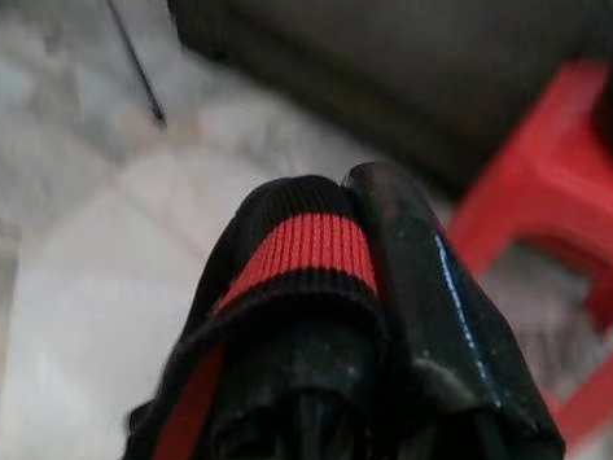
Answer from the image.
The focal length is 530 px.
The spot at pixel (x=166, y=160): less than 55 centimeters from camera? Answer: no
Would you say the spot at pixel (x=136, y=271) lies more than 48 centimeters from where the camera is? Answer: yes
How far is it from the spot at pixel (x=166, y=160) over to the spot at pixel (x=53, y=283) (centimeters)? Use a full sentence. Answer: As the crow flies, the spot at pixel (x=166, y=160) to the spot at pixel (x=53, y=283) is 34.6 centimeters.
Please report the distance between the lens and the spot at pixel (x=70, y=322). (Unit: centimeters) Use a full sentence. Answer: Relative to the camera, the spot at pixel (x=70, y=322) sits at a depth of 81.3 centimeters.
